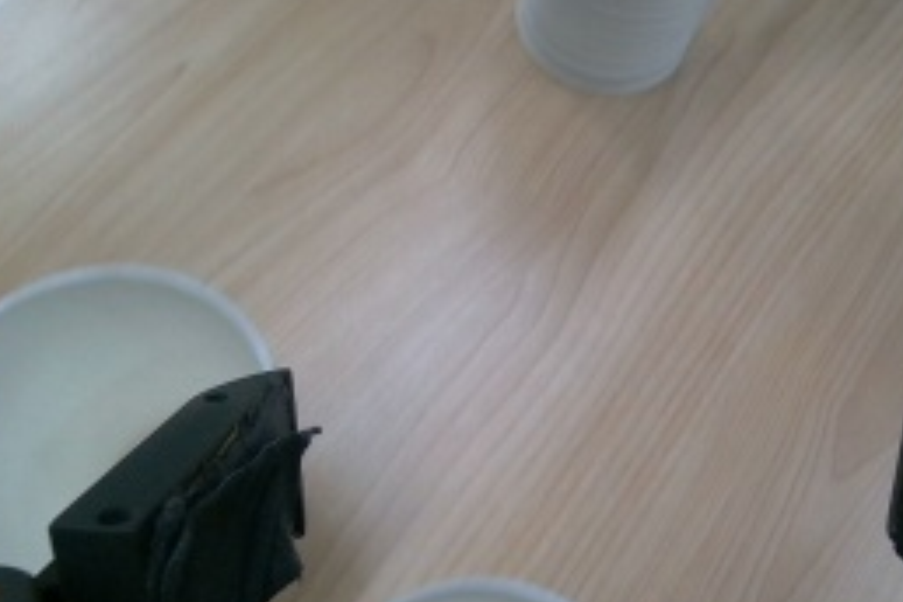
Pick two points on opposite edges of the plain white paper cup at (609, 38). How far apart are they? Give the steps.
Real span ≈ 6.5 cm
Edges: (523, 38), (691, 38)
Span in pixels = 691 − 523 = 168 px
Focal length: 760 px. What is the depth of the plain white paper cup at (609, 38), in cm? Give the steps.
Distance = focal length × real span ÷ span in pixels = 760 × 6.5 ÷ 168 = 29.4 cm
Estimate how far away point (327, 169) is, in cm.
27.7
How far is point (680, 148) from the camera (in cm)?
30.2
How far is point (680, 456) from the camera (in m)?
0.26
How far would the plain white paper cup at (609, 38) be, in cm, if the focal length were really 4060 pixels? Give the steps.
Distance = focal length × real span ÷ span in pixels = 4060 × 6.5 ÷ 168 = 157.1 cm
